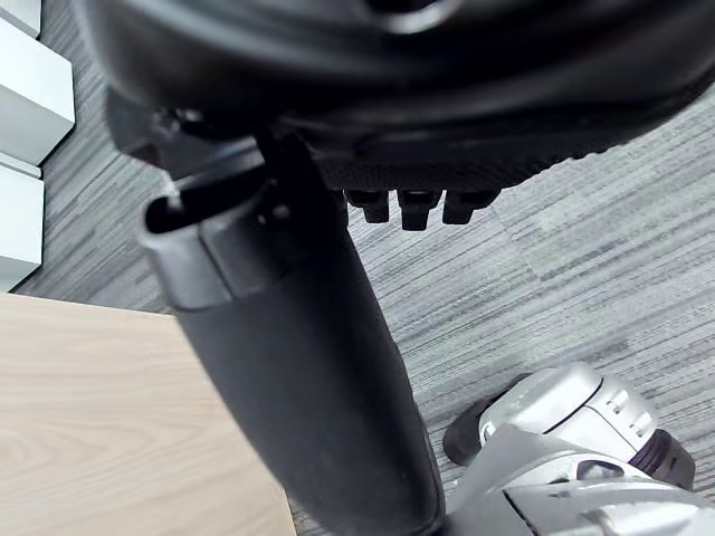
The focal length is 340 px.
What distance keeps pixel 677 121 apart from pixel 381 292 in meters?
0.546

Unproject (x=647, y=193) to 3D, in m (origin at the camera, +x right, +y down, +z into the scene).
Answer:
(0.430, -0.117, 0.511)

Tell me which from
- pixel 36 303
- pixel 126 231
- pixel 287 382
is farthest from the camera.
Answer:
pixel 126 231

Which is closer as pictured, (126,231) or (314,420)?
(314,420)

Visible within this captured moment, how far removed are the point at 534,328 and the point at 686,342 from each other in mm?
189

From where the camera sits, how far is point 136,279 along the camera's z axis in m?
1.017

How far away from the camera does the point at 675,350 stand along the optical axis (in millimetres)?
461

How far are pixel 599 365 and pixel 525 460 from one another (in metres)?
0.406

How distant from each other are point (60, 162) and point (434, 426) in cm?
169.6

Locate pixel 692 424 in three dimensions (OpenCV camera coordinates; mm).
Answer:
(434, 205, 438)

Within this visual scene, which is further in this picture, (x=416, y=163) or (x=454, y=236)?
(x=454, y=236)

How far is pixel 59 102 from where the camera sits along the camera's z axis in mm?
1302

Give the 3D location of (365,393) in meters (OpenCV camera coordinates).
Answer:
(0.000, 0.021, 0.058)

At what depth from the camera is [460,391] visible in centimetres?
56.6

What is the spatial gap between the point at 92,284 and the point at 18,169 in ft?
2.139

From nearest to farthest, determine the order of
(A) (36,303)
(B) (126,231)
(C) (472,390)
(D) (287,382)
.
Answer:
(D) (287,382), (A) (36,303), (C) (472,390), (B) (126,231)

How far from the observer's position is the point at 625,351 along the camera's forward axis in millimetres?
485

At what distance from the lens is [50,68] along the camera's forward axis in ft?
4.344

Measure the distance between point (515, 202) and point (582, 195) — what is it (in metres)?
0.099

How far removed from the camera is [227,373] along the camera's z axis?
0.053m

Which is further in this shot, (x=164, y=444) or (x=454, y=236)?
(x=454, y=236)

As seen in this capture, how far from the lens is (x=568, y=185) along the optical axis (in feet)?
1.835

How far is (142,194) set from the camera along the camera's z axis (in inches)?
42.43
